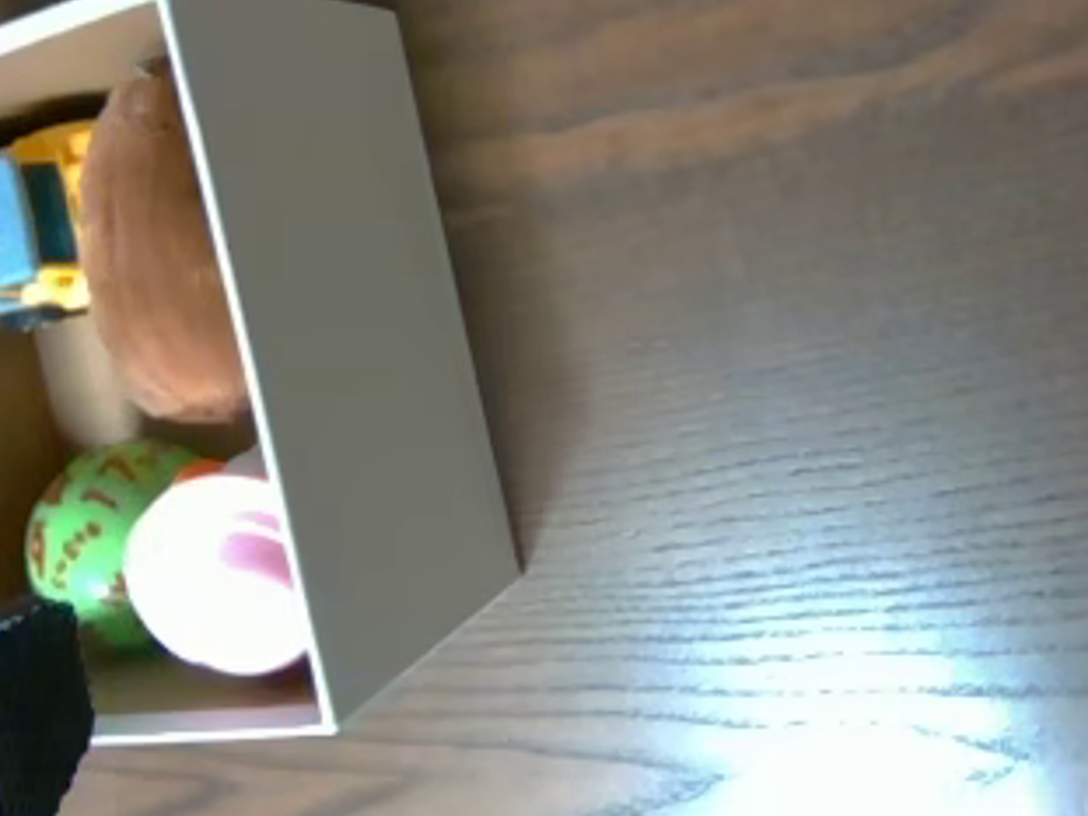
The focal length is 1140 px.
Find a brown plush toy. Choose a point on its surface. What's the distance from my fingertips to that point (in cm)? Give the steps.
Where the fingertips would meet: pixel (606, 703), depth ≈ 9.5 cm
Brown plush toy: pixel (148, 239), depth ≈ 29.4 cm
Forward = object depth − fingertip depth = 29.4 − 9.5 = 19.9 cm
Right of the fingertips ≈ -11.9 cm
Down from the fingertips ≈ -4.7 cm
Total distance = √(forward² + right² + down²) = √(19.9² + (-11.9)² + (-4.7)²) = 23.7 cm
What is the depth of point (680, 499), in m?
0.34
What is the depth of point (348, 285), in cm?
30.8
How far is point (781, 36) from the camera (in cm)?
31.7
